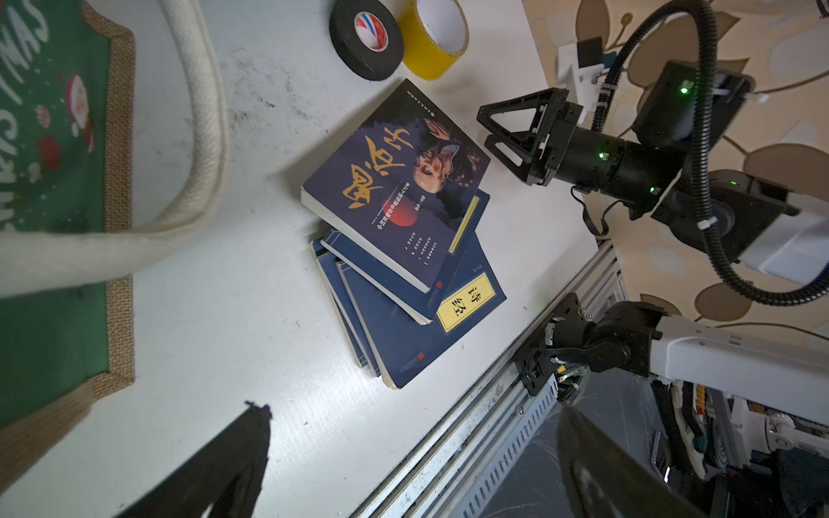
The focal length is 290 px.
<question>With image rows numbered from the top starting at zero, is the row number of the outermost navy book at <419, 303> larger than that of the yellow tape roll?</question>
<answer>yes</answer>
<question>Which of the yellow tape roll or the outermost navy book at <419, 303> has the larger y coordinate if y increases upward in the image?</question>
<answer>the yellow tape roll</answer>
